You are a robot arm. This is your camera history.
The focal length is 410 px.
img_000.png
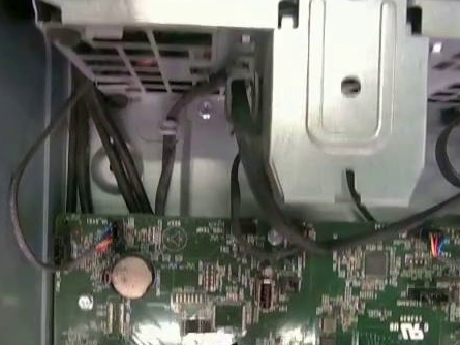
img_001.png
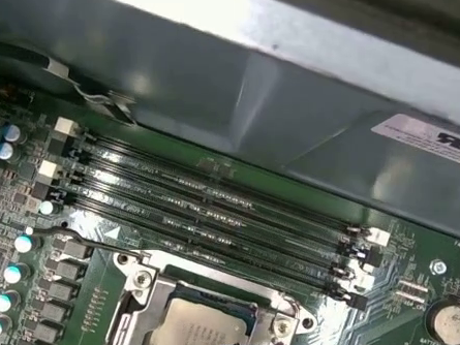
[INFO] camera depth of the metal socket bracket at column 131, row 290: 188 mm
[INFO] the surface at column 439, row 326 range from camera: 193 mm
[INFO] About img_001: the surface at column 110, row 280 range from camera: 192 mm
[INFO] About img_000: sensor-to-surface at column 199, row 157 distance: 222 mm
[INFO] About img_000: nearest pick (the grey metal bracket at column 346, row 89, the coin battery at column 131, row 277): the grey metal bracket
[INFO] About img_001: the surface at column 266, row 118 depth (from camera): 121 mm
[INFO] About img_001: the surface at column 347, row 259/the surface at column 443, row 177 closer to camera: the surface at column 443, row 177
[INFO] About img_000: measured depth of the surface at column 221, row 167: 222 mm
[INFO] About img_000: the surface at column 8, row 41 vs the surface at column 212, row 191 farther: the surface at column 212, row 191
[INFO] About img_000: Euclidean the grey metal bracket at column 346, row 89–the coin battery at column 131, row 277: 132 mm
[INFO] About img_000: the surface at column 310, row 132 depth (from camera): 127 mm
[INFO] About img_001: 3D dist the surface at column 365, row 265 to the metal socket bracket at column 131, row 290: 110 mm
